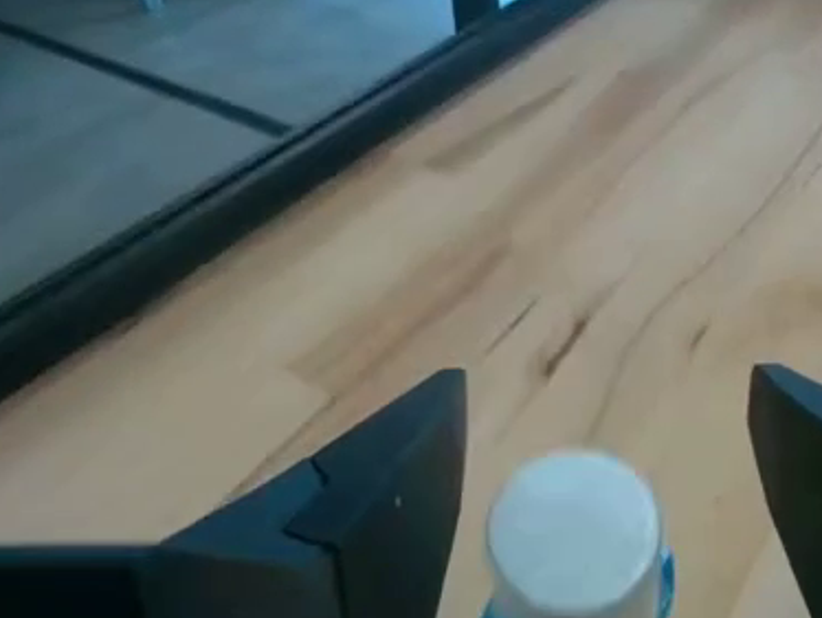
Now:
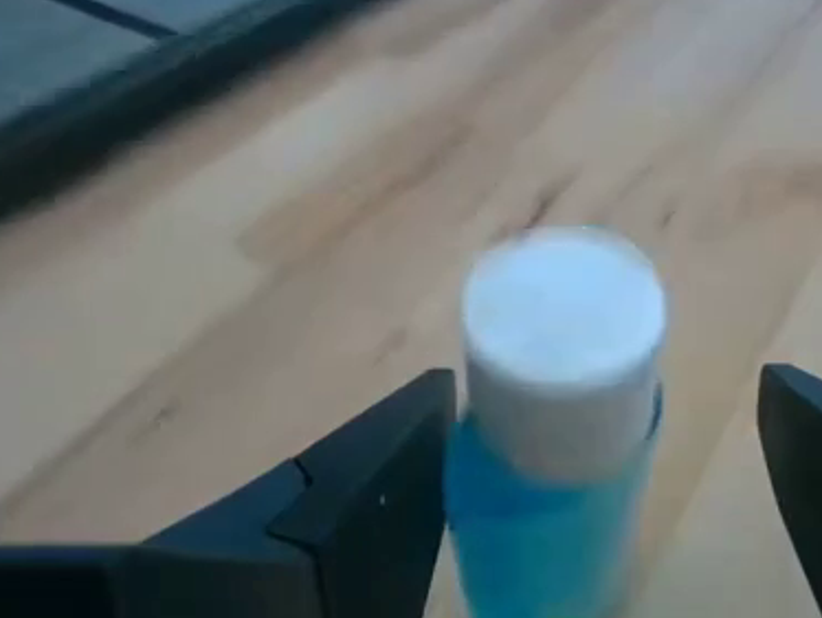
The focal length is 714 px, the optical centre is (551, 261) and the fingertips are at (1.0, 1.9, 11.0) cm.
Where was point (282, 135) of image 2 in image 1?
[329, 256]
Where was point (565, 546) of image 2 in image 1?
out of view
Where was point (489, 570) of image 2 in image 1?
out of view
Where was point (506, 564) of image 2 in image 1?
out of view
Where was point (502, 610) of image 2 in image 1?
out of view
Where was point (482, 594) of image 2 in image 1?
out of view
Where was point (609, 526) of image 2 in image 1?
out of view
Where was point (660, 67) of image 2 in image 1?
[689, 178]
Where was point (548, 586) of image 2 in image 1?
out of view
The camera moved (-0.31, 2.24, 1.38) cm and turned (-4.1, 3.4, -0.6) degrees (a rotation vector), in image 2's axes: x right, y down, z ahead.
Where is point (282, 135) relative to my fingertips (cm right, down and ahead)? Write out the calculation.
Match in image 1: (329, 256)
Lens distortion: small
Corrected for the turn = (329, 256) rotated by (4.1, -3.4, 0.6) degrees = (281, 202)
Shift in y = 202 - 135 = 67 px
Pixels from centre = 202 - 261 = -59 px
Depth = (focal length · move down - pixels from centre · move ahead) / shift = (714 · 2.24 - (-59) · 1.38) / 67 = (1599.36 - (-81.42)) / 67 = 1680.78 / 67 = 25.1 cm
Right of the camera = (x - centre x) · depth / focal length = (282 - 551) · 25.1 / 714 = -9.5 cm
Down from the camera = (y - centre y) · depth / focal length = (135 - 261) · 25.1 / 714 = -4.4 cm
From the fingertips = (right, down, depth) - fingertips = (-9.5, -4.4, 25.1) - (1.0, 1.9, 11.0) = (-10.5, -6.3, 14.1) cm
Between the fingers? no
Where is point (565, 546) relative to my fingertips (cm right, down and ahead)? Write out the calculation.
Match in image 1: out of view, so can't triangulate
Depth ≈ 9.2 cm
Right of the camera = (x - centre x) · depth / focal length = (565 - 551) · 9.2 / 714 = 0.2 cm
Down from the camera = (y - centre y) · depth / focal length = (546 - 261) · 9.2 / 714 = 3.7 cm
From the fingertips = (right, down, depth) - fingertips = (0.2, 3.7, 9.2) - (1.0, 1.9, 11.0) = (-0.8, 1.8, -1.8) cm
Between the fingers? maybe
